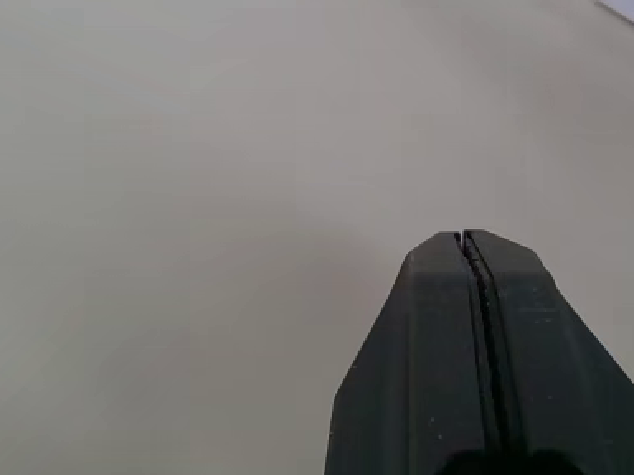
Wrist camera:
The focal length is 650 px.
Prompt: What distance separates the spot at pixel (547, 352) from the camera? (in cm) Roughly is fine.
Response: 6 centimeters

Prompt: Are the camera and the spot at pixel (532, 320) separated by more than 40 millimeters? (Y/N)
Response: Y

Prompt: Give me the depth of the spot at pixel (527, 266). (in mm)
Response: 76 millimeters

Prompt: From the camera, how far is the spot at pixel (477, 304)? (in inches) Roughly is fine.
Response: 3 inches

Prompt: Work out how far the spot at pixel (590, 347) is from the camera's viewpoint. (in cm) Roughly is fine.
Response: 7 centimeters

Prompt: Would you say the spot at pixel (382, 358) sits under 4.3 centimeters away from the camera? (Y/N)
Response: N

